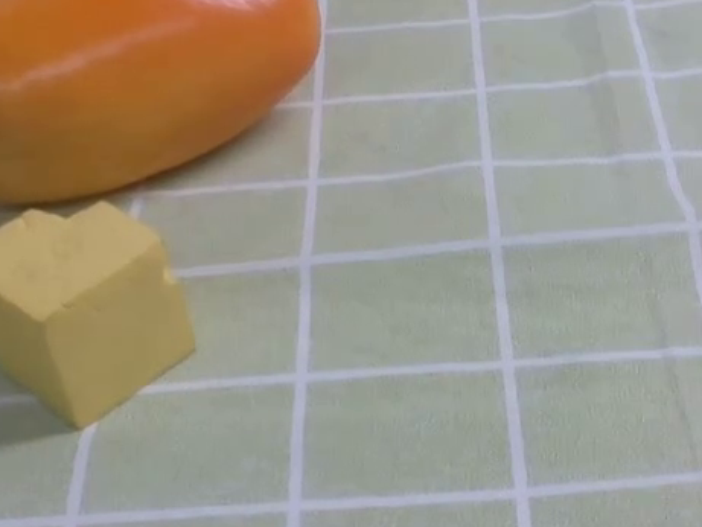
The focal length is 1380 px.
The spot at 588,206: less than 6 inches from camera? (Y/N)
N.
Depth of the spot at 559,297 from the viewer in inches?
Along the camera's viewing axis, the spot at 559,297 is 13.3 inches out.
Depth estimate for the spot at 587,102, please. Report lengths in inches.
Looking through the camera, the spot at 587,102 is about 15.8 inches away.
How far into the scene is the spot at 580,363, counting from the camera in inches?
From the viewpoint of this photo, the spot at 580,363 is 12.6 inches away.
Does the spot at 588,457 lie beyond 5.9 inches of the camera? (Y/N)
Y.
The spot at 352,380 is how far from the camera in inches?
The spot at 352,380 has a depth from the camera of 12.7 inches.
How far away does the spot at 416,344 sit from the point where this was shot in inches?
The spot at 416,344 is at a depth of 13.0 inches.
